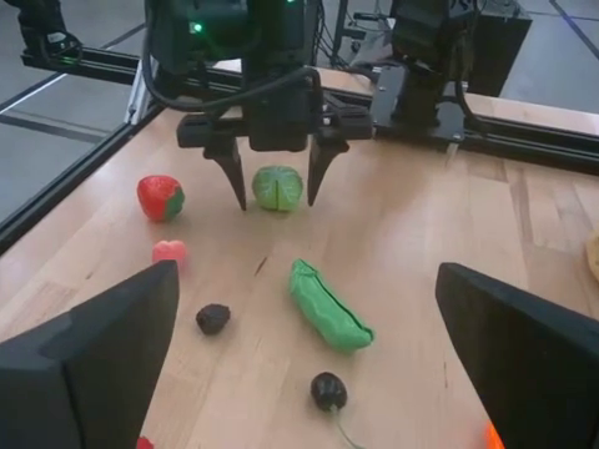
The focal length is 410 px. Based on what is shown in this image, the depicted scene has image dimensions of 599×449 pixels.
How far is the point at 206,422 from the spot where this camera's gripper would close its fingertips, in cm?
20.5

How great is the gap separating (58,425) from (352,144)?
0.520 meters

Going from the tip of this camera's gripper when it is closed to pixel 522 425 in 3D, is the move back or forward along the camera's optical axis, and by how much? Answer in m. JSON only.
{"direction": "back", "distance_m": 0.028}

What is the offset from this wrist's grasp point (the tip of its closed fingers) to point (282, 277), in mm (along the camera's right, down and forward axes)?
(-17, 30, 257)

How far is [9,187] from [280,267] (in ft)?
5.899

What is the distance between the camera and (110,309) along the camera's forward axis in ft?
0.240

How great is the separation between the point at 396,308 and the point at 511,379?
27.6cm

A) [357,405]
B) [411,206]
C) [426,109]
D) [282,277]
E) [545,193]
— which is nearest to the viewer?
[357,405]

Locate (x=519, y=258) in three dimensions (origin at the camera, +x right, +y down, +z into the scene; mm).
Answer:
(215, 34, 413)

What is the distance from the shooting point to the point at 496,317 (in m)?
0.088

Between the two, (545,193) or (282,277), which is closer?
(282,277)

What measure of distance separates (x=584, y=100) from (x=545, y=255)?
9.396 ft

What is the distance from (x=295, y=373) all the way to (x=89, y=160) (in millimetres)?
355

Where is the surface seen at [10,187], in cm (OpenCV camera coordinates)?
(-126.3, -16.1, 165.3)

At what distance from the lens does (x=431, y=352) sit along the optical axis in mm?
325

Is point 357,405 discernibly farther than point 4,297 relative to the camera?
No

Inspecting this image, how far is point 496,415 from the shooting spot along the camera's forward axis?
8.9 cm

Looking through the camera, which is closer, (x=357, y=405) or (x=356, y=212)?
(x=357, y=405)

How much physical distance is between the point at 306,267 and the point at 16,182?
1859 millimetres

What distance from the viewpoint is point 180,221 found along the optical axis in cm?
40.8

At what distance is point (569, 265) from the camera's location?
0.412m

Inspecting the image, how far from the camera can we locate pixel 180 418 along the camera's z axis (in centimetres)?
26.7

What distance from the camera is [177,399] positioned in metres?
0.276

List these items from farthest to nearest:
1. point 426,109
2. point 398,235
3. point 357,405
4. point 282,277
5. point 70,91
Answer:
point 70,91
point 426,109
point 398,235
point 282,277
point 357,405

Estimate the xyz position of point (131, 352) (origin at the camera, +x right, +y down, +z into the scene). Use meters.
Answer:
(-0.035, 0.026, 0.081)

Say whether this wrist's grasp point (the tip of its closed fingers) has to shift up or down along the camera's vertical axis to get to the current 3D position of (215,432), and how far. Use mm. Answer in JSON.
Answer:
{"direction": "down", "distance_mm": 120}

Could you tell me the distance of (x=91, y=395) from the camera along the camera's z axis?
0.067 meters
